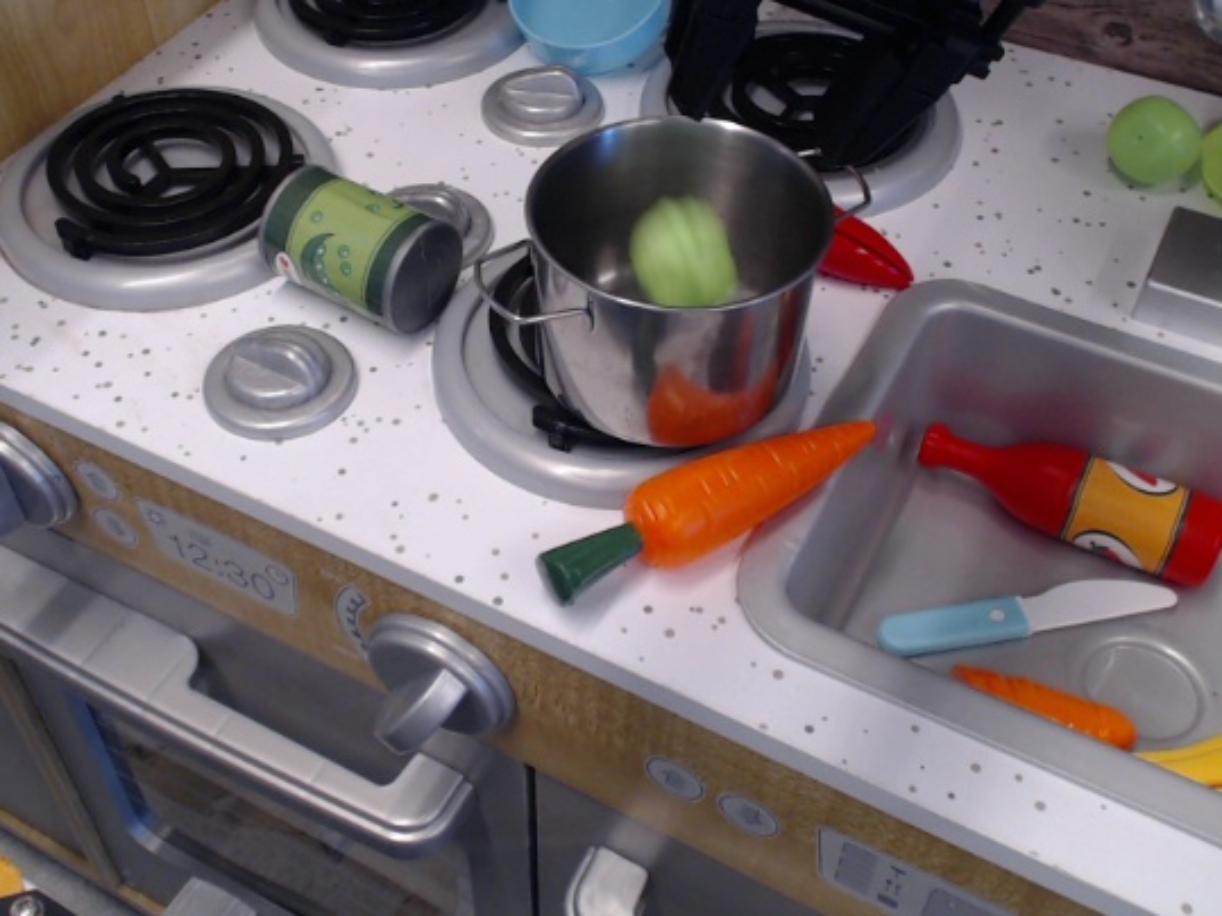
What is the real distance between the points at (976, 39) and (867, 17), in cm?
3.0
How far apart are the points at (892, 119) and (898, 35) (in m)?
0.02
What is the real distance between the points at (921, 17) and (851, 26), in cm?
1.9
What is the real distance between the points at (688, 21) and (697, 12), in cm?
0.5
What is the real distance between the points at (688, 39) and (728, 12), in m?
0.01
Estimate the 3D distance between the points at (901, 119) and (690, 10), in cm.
7.0
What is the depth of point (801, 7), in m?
0.37
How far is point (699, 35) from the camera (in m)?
0.36
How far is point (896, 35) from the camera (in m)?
0.37
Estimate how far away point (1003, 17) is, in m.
0.37
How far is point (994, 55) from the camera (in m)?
0.38
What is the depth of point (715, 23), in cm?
35.9
